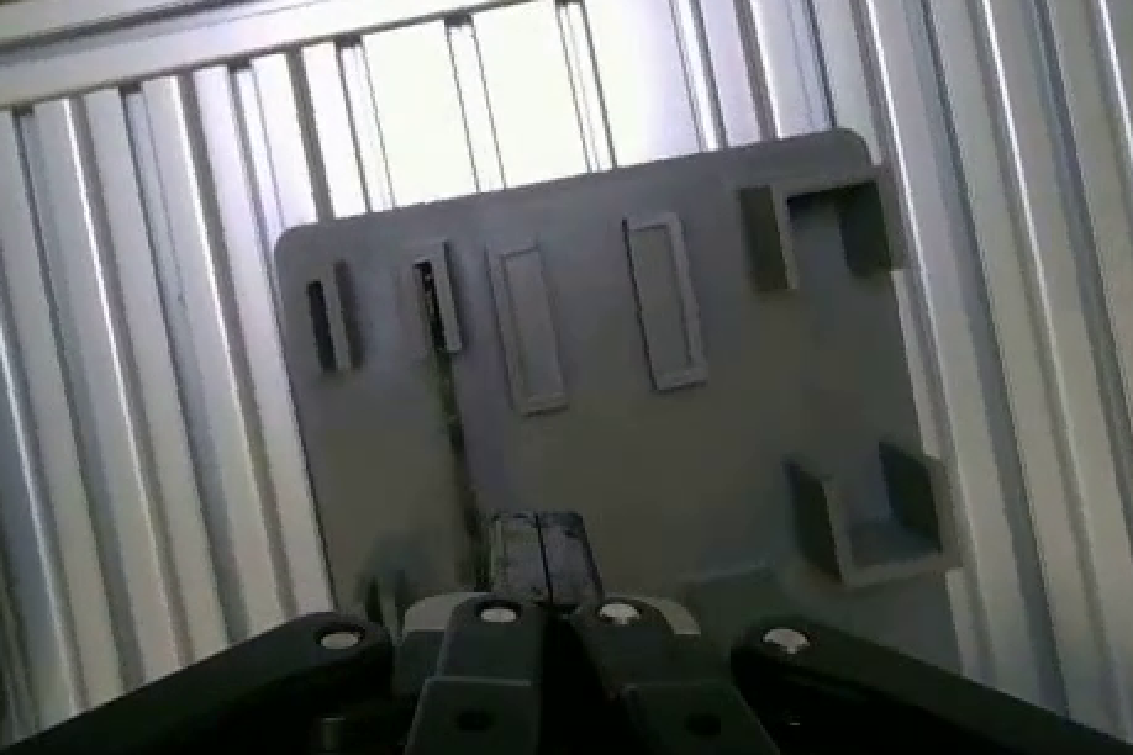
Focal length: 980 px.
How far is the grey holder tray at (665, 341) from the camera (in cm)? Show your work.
Actual size ≈ 20.7 cm
Opposite edges: (316, 501), (908, 393)
Size in pixels = √((908 − 316)² + (501 − 393)²) = 602 px
Distance = focal length × actual size / size in pixels = 980 × 20.7 / 602 = 33.7 cm
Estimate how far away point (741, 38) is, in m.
0.341
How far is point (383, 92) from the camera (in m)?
0.344
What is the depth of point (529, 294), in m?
0.326
